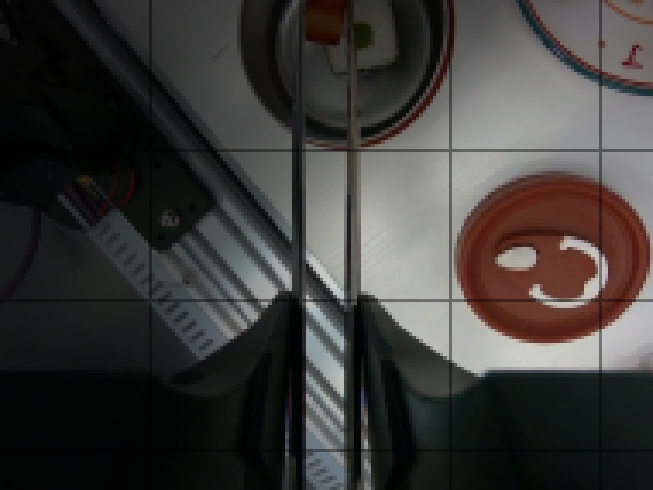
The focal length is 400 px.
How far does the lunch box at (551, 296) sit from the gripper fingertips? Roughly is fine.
approx. 19 cm
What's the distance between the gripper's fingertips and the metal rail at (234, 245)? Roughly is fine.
approx. 19 cm
